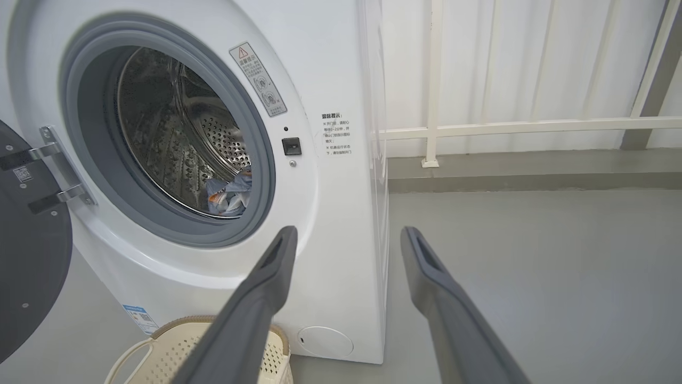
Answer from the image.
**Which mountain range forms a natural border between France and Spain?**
The Pyrenees

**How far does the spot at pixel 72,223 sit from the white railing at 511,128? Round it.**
1.25 m

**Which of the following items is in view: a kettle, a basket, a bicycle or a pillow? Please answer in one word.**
Basket

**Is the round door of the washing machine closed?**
No, the round door is open.

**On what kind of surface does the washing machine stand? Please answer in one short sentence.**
It stands on a smooth grey floor.

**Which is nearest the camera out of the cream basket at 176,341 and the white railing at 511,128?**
the cream basket

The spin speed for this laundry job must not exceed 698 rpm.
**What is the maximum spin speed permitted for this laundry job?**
The maximum permitted spin speed is 698 rpm.

